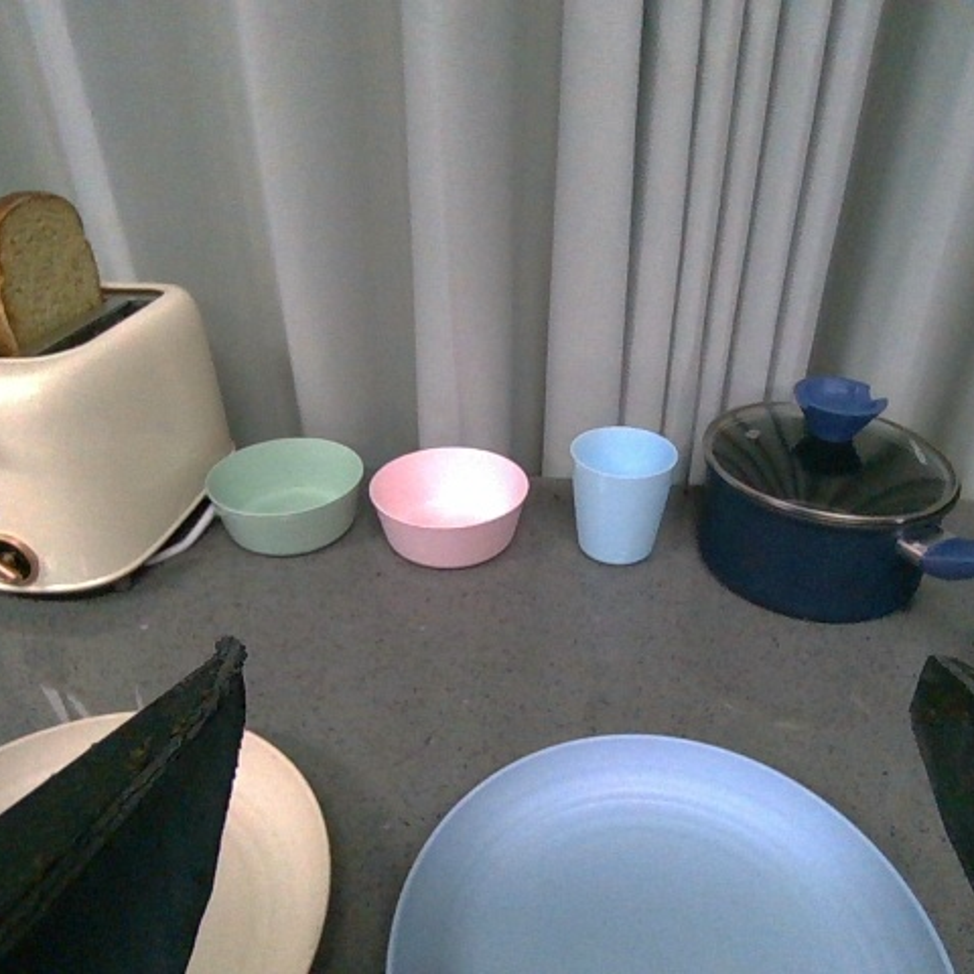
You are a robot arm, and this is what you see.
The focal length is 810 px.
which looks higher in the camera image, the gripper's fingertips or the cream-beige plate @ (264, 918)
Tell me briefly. In the camera image, the gripper's fingertips appear higher than the cream-beige plate @ (264, 918).
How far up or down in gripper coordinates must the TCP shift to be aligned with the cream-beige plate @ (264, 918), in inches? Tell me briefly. Move 10.1 in down.
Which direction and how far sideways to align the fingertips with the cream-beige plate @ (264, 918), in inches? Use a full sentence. The side offset from the fingertips to the cream-beige plate @ (264, 918) works out to 4.4 in to the left.
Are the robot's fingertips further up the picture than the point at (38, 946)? Yes.
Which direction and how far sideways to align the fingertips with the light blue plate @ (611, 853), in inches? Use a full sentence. The side offset from the fingertips to the light blue plate @ (611, 853) works out to 1.6 in to the right.
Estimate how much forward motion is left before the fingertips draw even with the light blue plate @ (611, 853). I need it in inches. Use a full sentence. The axial distance from the jaws to the light blue plate @ (611, 853) is 6.6 in.
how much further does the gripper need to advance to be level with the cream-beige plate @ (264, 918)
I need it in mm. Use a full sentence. Along the tool axis, the cream-beige plate @ (264, 918) sits beyond the tool tip by 129 mm.
